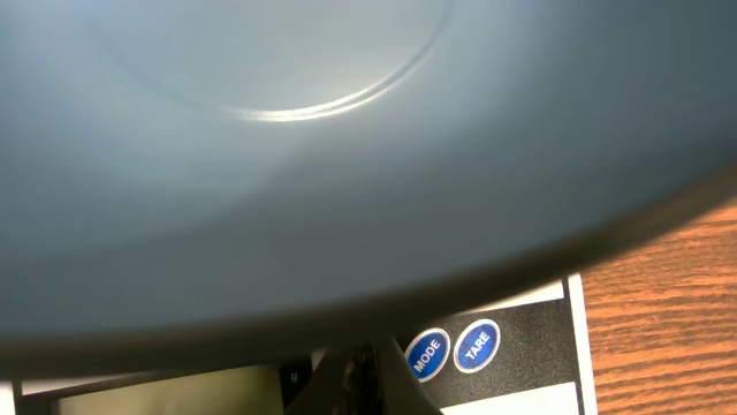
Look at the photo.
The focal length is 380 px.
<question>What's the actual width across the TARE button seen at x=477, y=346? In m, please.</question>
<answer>~0.011 metres</answer>
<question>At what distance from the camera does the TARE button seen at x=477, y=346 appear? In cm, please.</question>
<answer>~10.2 centimetres</answer>
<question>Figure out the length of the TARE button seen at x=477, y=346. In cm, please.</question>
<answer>~1.6 centimetres</answer>
